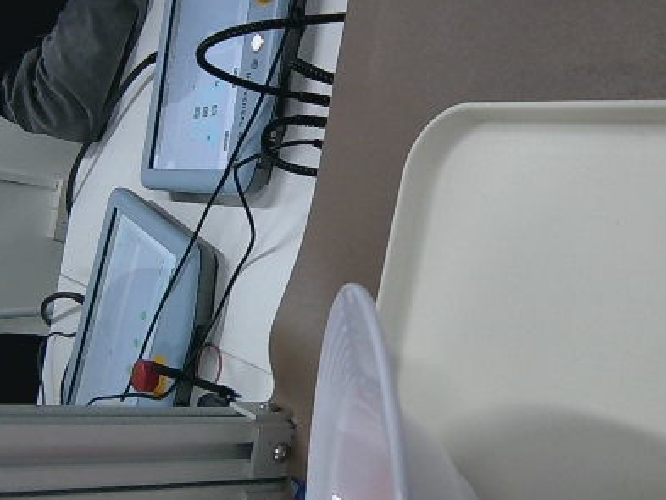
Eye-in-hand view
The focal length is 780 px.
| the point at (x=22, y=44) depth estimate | 98.1cm |
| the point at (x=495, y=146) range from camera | 32.6cm |
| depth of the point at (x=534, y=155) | 30.9cm |
